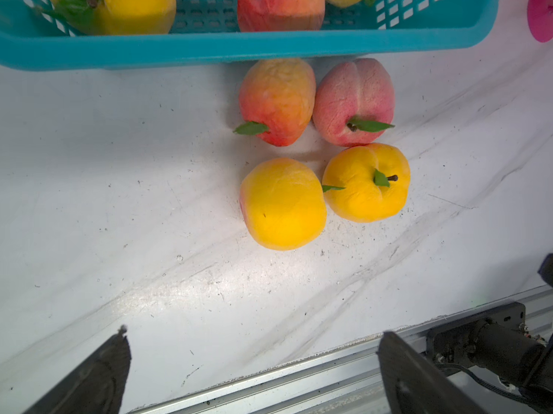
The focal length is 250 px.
From the camera's view, the hand is located, with respect to the turquoise basket at 428,13, on the left.
In the image, the sideways direction toward the reddish peach at 356,91 for the gripper is right.
